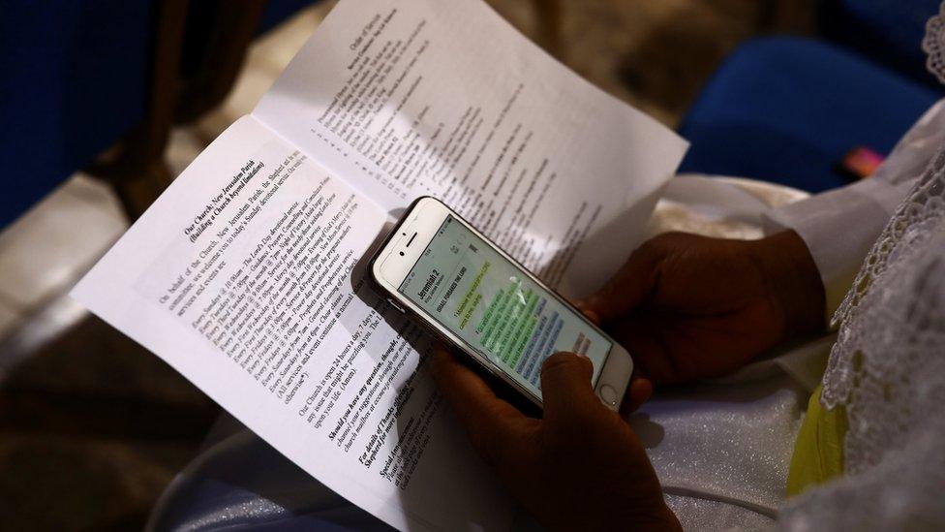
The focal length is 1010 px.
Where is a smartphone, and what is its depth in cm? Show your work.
Location: (488, 303)
Edge pixels: (387, 237), (624, 391)
Apparent size = sqrt((624 - 387)**2 + (391 - 237)**2) = 283 px
Physical size ~ 13.0 cm
Depth = focal length * physical size / apparent size = 1010 * 13.0 / 283 = 46.4 cm
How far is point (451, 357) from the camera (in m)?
0.454
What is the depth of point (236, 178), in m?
0.427
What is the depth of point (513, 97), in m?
0.527
